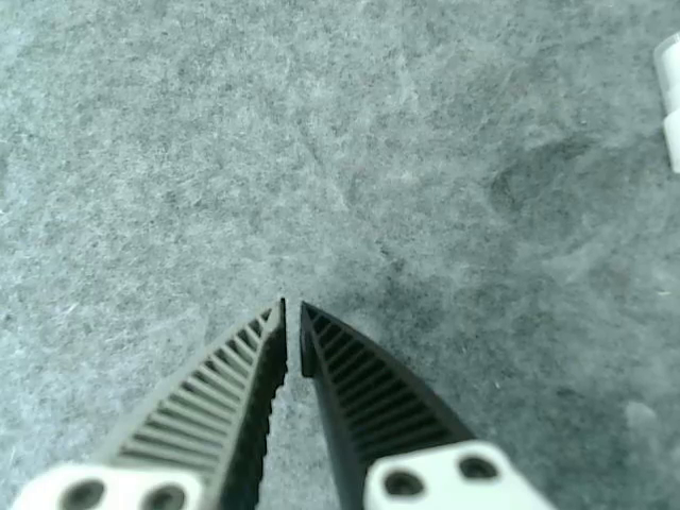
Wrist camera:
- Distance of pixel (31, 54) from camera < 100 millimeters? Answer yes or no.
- No.
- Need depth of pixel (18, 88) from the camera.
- That's 170 millimeters.
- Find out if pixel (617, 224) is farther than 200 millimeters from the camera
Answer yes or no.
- No.
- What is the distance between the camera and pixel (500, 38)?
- Close to 155 millimeters.
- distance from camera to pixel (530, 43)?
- Around 154 millimeters.
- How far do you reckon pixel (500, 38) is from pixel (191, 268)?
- ~123 millimeters
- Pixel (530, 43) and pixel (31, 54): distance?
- Best guess: 173 millimeters.
